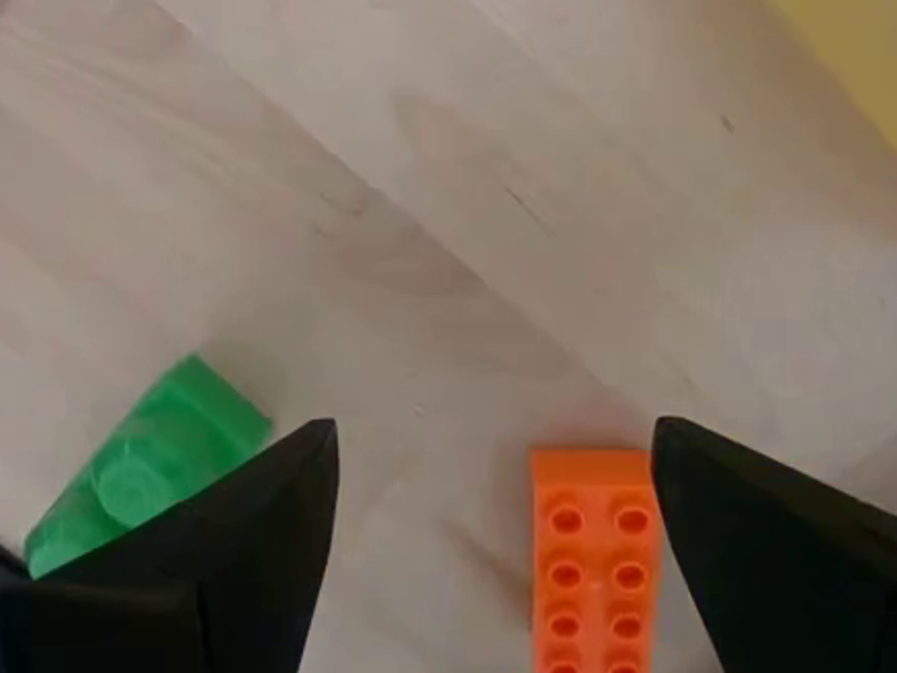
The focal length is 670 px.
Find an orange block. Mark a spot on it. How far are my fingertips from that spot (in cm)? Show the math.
Where the fingertips would meet: pixel (494, 445), depth ≈ 10.9 cm
Orange block: pixel (590, 561), depth ≈ 17.4 cm
Forward = object depth − fingertip depth = 17.4 − 10.9 = 6.5 cm
Right of the fingertips ≈ 3.1 cm
Down from the fingertips ≈ 4.1 cm
Total distance = √(forward² + right² + down²) = √(6.5² + 3.1² + 4.1²) = 8.3 cm
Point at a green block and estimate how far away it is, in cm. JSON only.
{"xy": [150, 473], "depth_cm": 16.1}
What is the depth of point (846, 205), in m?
0.16
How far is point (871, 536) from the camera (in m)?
0.07
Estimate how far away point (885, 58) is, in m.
0.14
